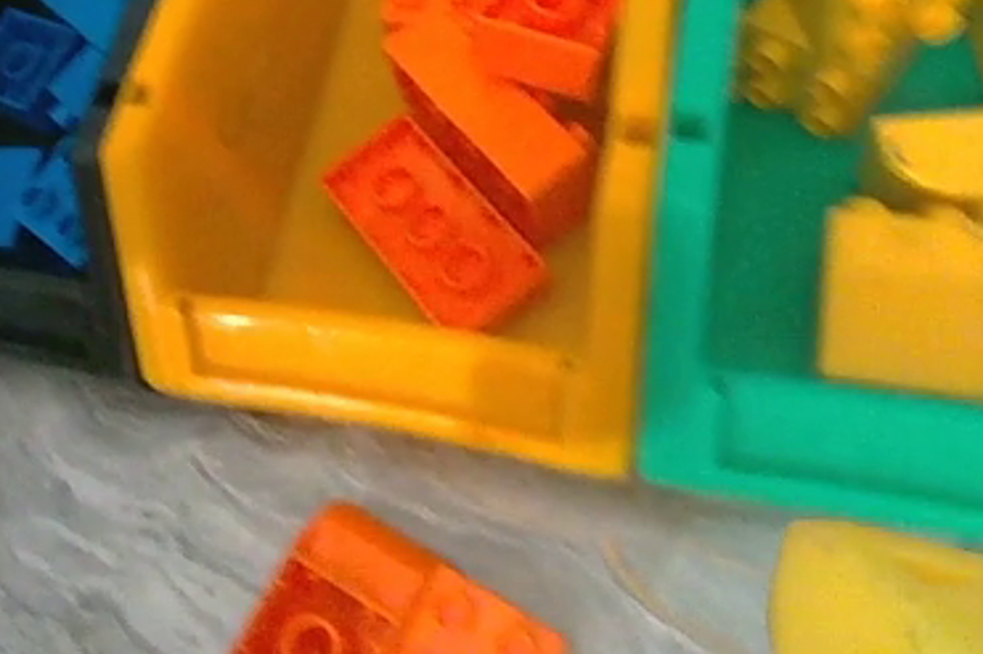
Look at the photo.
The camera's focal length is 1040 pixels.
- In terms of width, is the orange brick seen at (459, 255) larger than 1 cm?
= Yep.
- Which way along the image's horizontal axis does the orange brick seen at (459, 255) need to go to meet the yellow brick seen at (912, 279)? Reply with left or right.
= right
